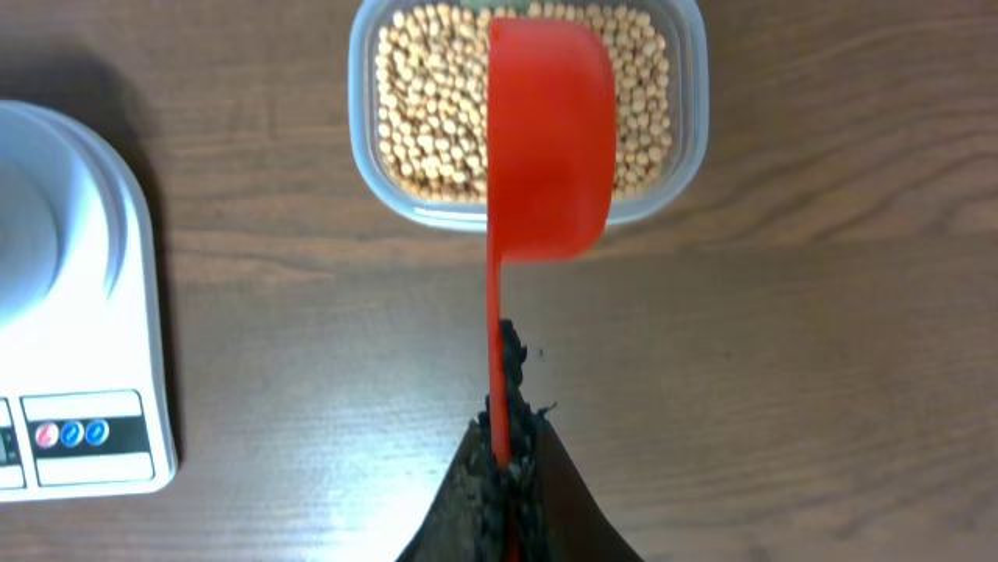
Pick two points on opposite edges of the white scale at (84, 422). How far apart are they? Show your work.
Real span: about 20.6 cm
Edges: (88, 130), (88, 495)
Span in pixels = 495 - 130 = 365 px
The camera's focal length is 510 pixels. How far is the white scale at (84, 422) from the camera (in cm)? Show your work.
Depth = focal length * real span / span in pixels = 510 * 20.6 / 365 = 28.8 cm
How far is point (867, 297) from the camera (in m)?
0.298
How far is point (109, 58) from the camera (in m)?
0.295
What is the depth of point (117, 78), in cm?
29.5
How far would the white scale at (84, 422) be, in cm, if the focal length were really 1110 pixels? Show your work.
Depth = focal length * real span / span in pixels = 1110 * 20.6 / 365 = 62.6 cm
